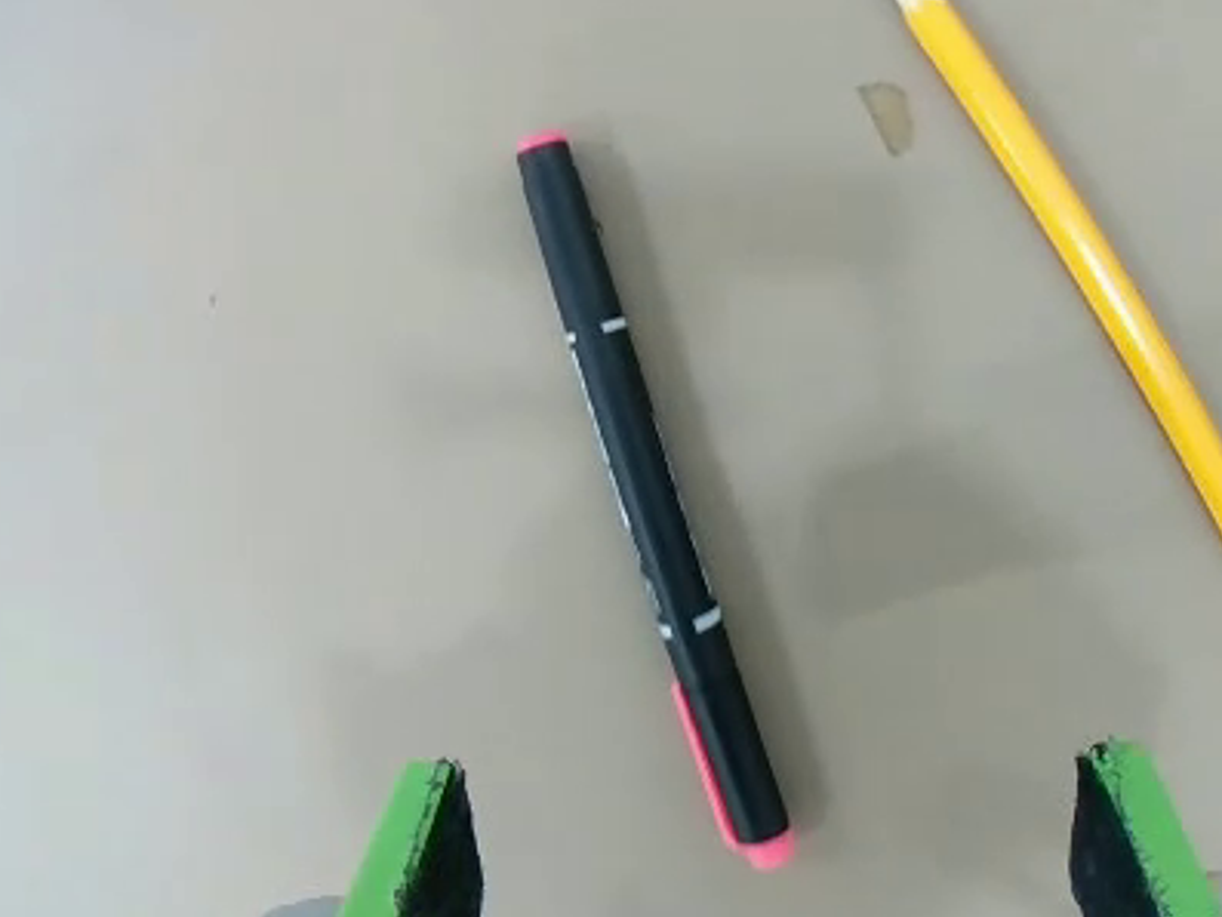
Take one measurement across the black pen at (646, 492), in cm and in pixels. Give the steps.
Real span ≈ 13.4 cm
Endpoints: (533, 139), (766, 865)
Span in the image = sqrt((766 - 533)^2 + (865 - 139)^2) = 762 px
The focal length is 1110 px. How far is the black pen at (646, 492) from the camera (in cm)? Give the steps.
Depth = focal length * real span / span in the image = 1110 * 13.4 / 762 = 19.5 cm
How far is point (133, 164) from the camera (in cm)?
19.5
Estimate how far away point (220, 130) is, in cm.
19.1
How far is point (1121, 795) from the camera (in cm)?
12.6
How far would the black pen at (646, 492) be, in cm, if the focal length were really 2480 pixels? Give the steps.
Depth = focal length * real span / span in the image = 2480 * 13.4 / 762 = 43.6 cm
